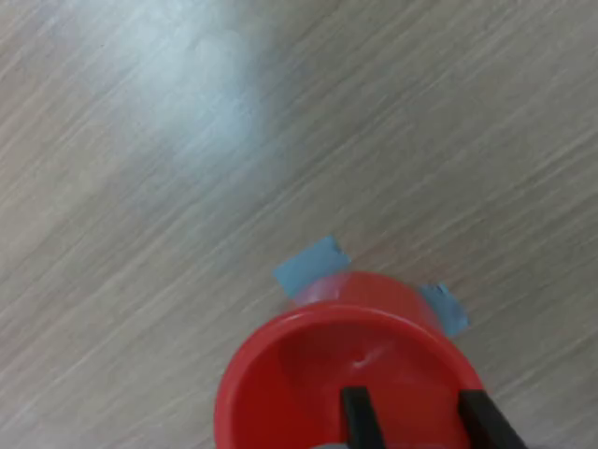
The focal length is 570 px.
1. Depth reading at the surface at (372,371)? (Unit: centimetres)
The camera is 26.3 cm from the surface at (372,371).
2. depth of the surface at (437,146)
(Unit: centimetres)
Roughly 24.4 cm from the viewpoint.
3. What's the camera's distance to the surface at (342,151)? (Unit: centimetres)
Its depth is about 25.0 cm.
